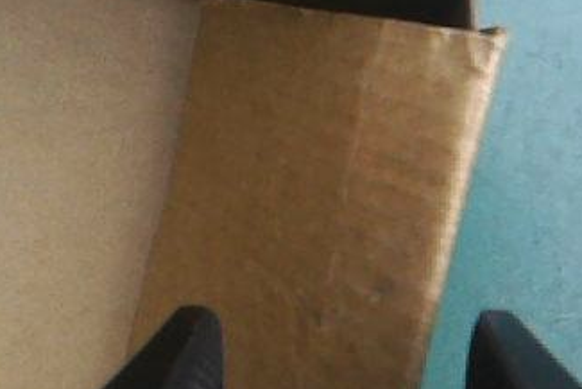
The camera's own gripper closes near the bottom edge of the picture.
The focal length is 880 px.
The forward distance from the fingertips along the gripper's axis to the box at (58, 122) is 0.118 m.
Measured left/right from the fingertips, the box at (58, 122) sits 0.075 m to the left.
